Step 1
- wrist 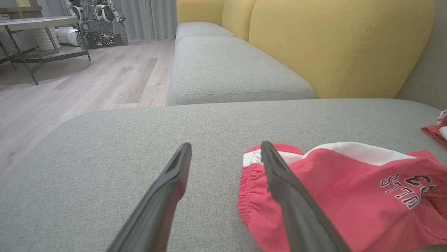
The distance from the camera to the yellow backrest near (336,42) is 61.5 cm.
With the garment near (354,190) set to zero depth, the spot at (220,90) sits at 40.5 cm.
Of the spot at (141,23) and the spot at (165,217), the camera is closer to the spot at (165,217).
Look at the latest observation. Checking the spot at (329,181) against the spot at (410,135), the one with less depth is the spot at (329,181).
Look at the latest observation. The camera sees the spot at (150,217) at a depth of 6.0 cm.
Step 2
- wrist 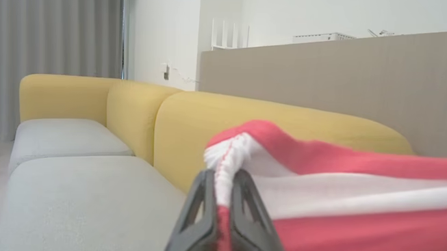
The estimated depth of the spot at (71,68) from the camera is 342.4 cm.
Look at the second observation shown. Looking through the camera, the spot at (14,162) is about 149.9 cm away.
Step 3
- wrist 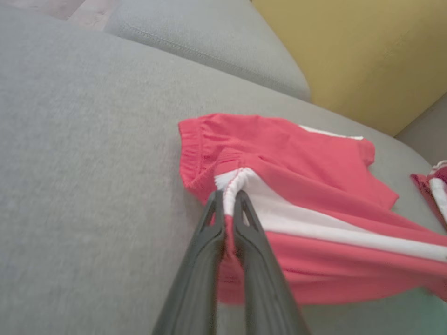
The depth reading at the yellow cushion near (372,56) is 56.8 cm.
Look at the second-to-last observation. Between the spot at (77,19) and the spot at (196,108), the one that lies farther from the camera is the spot at (77,19).
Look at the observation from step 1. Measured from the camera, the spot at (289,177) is 7.6 cm away.
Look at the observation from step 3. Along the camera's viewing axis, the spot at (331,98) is 66.5 cm out.
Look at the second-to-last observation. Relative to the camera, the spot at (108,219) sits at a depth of 84.2 cm.
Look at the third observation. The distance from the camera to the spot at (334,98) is 66.0 cm.
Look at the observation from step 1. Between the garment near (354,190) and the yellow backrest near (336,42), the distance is 61.1 cm.
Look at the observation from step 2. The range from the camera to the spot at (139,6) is 302.4 cm.
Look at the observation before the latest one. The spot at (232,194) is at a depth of 8.8 cm.
